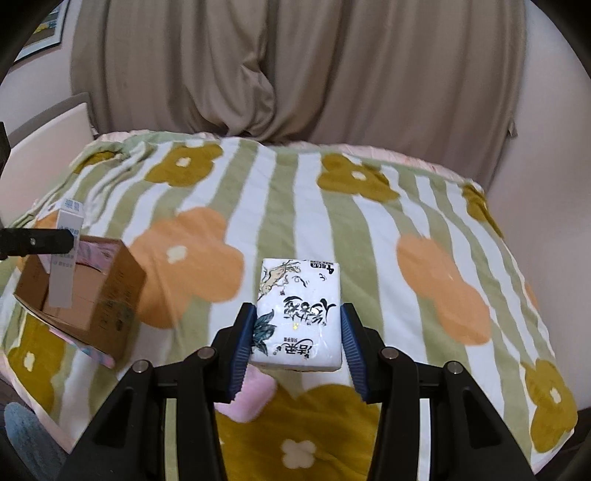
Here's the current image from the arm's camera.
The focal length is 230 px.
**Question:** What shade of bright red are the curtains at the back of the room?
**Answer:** They are greyish-brown, not red.

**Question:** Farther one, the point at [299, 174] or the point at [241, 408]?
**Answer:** It's the point at [299, 174].

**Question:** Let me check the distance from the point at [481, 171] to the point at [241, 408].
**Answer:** That's roughly 138.4 cm.

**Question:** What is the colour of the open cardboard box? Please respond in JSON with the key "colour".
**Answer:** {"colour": "brown"}

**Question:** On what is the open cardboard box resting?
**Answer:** The open cardboard box is resting on the bed.

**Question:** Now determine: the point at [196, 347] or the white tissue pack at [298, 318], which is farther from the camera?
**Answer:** The point at [196, 347], by depth.

